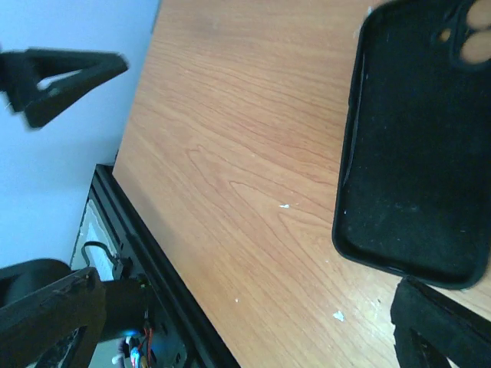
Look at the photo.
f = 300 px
how much further forward from the jaw tips to the black case located at (413, 212)
Roughly is fine. Don't use digits.
Six centimetres.
Is the arm lined up on the black case located at (413, 212), give or take 4 centimetres?
No.
